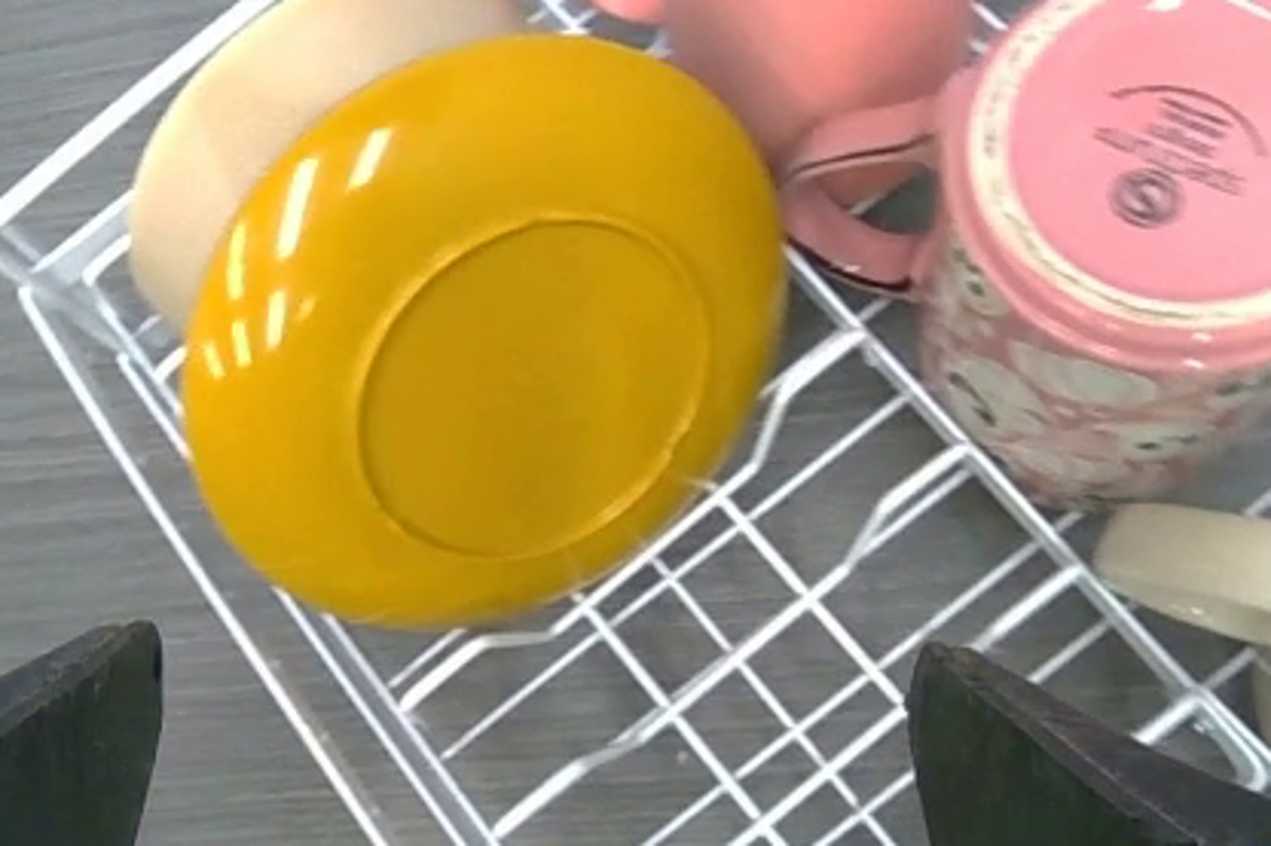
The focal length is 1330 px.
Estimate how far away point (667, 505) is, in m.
0.334
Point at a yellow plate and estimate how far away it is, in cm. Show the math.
Position in the image: (493, 288)
Edges: (251, 562), (713, 100)
Size in pixels = sqrt((713 - 251)**2 + (562 - 100)**2) = 653 px
True size ~ 14.3 cm
Distance from the camera = focal length * true size / size in pixels = 1330 * 14.3 / 653 = 29.1 cm
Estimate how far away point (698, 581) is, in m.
0.388
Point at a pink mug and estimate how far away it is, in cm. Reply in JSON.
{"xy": [1177, 145], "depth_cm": 24.5}
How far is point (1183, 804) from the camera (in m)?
0.095
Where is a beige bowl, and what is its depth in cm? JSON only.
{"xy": [386, 13], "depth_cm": 27.4}
